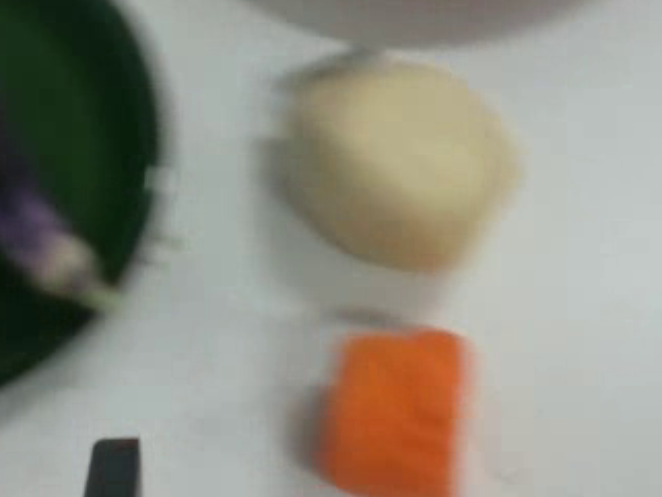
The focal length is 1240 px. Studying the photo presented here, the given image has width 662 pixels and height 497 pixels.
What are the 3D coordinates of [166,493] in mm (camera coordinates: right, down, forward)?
(-61, 91, 458)

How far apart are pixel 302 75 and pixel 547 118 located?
103mm

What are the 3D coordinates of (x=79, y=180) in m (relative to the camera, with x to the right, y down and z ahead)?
(-0.101, -0.028, 0.494)

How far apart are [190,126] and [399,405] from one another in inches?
6.14

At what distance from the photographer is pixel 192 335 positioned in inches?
18.94

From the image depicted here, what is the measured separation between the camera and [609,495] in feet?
1.553

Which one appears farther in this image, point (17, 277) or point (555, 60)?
point (555, 60)

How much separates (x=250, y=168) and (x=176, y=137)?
0.111ft

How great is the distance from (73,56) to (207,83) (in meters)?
0.057

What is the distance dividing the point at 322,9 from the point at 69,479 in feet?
0.743

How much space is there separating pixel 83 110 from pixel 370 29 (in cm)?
12.8

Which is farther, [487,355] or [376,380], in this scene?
[487,355]

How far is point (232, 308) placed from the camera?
0.486 meters

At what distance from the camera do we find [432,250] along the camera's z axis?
1.534 feet

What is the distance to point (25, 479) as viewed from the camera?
0.455 meters

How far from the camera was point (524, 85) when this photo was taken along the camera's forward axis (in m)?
0.533

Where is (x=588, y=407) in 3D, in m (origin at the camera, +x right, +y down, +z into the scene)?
(0.096, 0.060, 0.485)

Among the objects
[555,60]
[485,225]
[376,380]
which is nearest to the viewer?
[376,380]

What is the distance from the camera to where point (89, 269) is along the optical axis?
449 mm

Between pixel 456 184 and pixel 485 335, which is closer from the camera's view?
pixel 456 184

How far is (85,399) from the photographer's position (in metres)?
0.468

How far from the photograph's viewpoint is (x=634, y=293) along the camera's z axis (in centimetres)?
50.3

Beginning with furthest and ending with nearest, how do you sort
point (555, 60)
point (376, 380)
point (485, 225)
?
point (555, 60) → point (485, 225) → point (376, 380)
